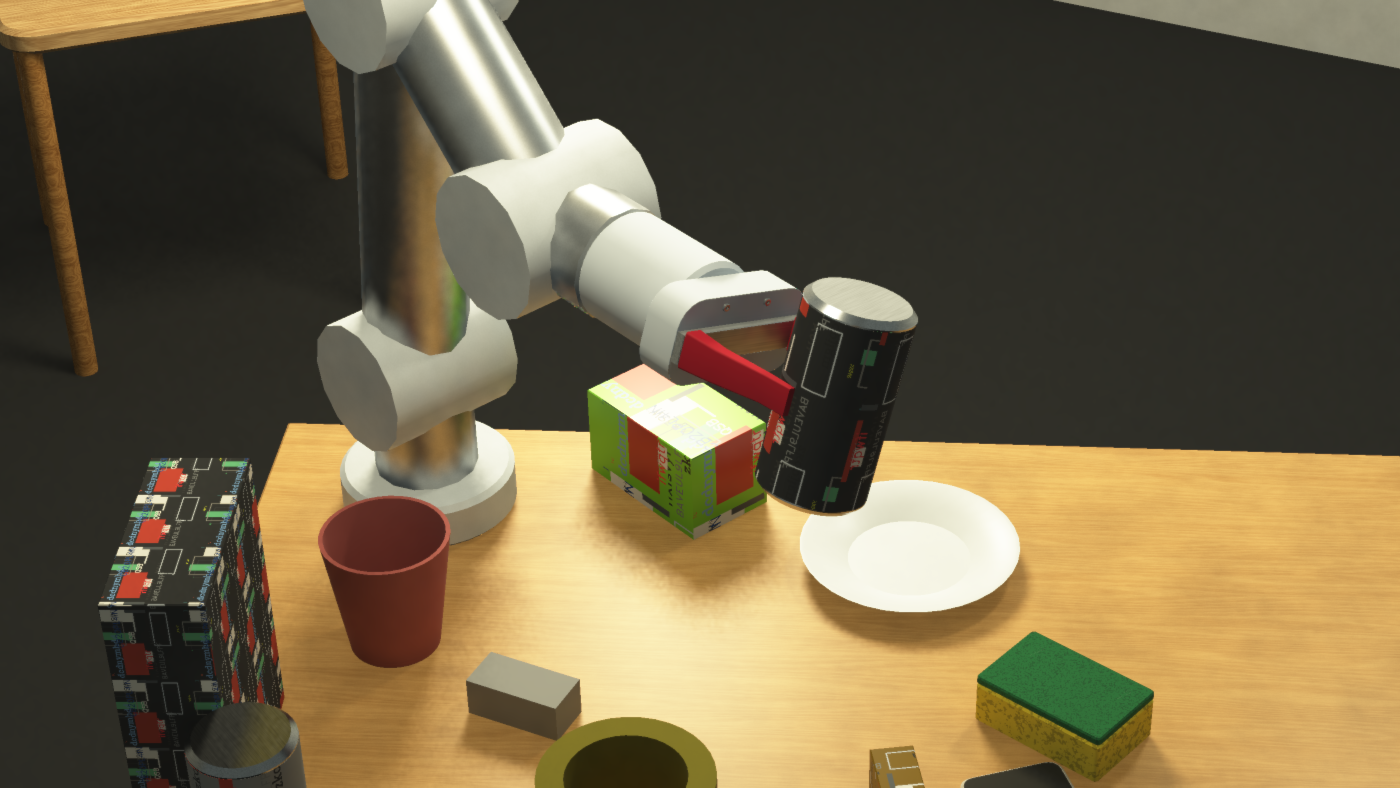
Judging by eye, the plate @ (912, 548) is 188 cm from the camera.
In camera coordinates, the spot at pixel (235, 78) has a depth of 388 cm.
Measured from the camera, the spot at pixel (221, 736) is 155 cm away.
Of the block @ (524, 696) and the can @ (836, 396), the lower depth value goes to the can.
Relative to the camera, the cup @ (389, 600) sits at a depth of 174 cm.
